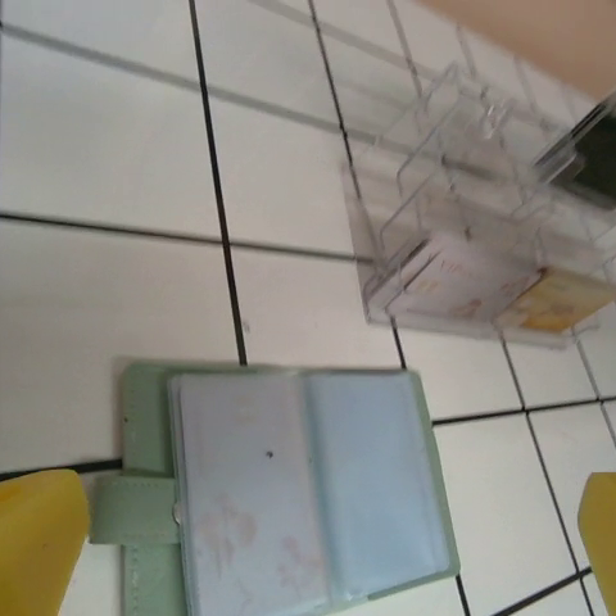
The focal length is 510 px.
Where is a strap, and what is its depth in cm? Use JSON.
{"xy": [132, 510], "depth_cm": 17.3}
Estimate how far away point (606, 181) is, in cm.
33.4
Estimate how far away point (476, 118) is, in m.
0.461
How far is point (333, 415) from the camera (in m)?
0.238
